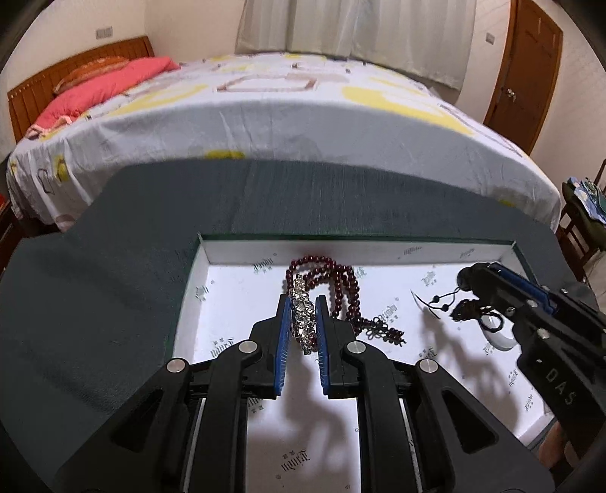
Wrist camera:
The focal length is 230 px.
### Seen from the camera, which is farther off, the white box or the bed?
the bed

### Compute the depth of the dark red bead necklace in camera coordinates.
17.9 centimeters

